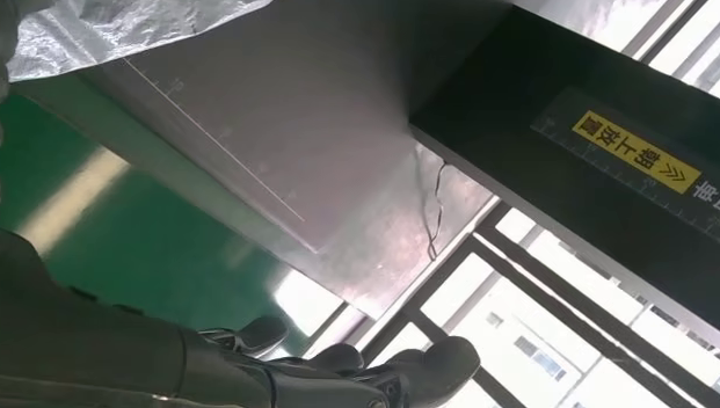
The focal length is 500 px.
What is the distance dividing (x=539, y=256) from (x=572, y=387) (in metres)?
0.684

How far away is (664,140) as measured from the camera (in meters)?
0.379

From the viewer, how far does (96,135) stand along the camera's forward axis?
27.7cm

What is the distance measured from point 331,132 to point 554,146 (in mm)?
177

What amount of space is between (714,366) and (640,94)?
2.678 metres

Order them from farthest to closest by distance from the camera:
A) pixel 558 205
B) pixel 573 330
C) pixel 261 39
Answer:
pixel 573 330 > pixel 558 205 > pixel 261 39

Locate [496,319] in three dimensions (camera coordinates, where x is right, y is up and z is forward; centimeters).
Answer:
(73.6, -62.3, 268.1)

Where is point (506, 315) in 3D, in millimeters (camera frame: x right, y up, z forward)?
(782, -602, 2672)

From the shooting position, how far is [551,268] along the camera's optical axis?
8.789ft

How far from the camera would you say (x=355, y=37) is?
347mm

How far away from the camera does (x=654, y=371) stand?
7.929ft

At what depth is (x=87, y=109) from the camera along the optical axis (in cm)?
25.9

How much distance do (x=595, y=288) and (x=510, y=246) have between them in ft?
1.544

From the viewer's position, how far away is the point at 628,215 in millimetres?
368

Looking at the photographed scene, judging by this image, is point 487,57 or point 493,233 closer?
point 487,57

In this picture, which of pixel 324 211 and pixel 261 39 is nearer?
pixel 261 39

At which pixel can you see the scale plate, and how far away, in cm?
(317, 121), 36.8 cm

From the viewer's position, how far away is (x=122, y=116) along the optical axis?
0.893 ft
